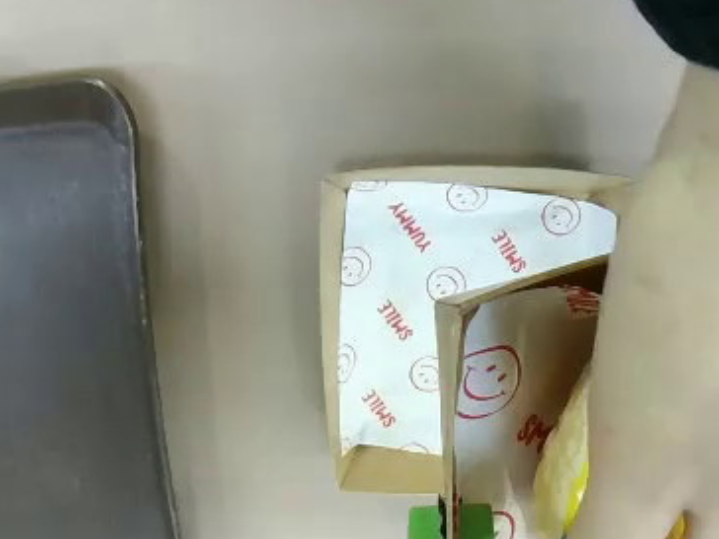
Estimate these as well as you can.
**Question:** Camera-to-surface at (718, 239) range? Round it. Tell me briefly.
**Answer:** Close to 10 centimetres.

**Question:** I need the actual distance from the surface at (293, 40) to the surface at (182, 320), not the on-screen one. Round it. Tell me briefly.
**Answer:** approx 14 centimetres

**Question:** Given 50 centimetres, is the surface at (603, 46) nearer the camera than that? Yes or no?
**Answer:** yes

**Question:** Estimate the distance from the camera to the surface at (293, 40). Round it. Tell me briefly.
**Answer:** Estimated at 30 centimetres.

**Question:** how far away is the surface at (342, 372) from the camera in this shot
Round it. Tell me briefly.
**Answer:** It's about 33 centimetres away.

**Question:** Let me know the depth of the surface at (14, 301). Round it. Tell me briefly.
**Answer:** Close to 33 centimetres.

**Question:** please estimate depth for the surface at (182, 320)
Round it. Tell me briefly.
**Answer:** 33 centimetres or so.

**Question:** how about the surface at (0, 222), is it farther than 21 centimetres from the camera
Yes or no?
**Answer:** yes

